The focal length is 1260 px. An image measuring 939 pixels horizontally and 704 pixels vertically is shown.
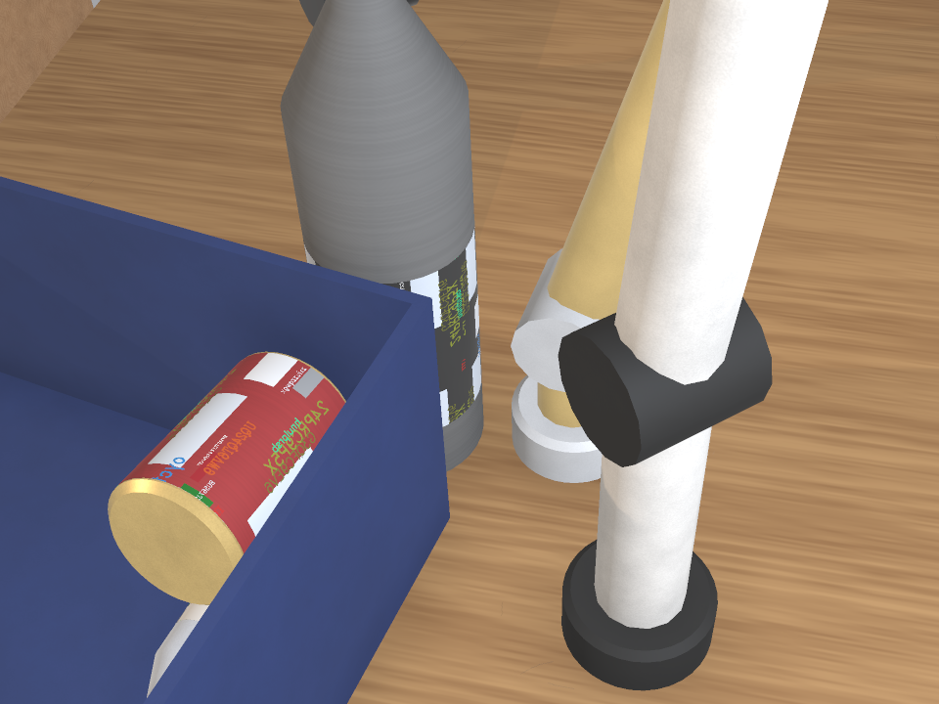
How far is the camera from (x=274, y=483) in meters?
0.572

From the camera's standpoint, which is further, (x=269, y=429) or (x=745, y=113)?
(x=269, y=429)

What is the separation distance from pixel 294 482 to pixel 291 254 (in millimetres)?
378

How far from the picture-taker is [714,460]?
0.728m

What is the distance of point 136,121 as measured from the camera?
98.2 cm

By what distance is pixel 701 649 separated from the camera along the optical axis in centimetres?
62.1

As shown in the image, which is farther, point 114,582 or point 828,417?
point 828,417

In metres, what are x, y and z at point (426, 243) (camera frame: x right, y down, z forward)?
(-0.020, -0.052, 0.603)

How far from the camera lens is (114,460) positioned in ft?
2.432

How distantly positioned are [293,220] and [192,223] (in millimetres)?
72

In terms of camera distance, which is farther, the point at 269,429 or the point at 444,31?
the point at 444,31

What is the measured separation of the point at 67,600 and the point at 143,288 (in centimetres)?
17.2

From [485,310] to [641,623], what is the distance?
274 mm

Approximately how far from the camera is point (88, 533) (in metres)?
0.705

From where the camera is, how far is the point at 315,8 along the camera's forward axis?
0.895m

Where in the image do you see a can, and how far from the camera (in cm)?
(221,474), 55.7 cm

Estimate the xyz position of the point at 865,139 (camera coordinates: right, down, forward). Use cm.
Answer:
(29.2, -15.7, 93.1)

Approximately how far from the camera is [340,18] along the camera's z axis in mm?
542
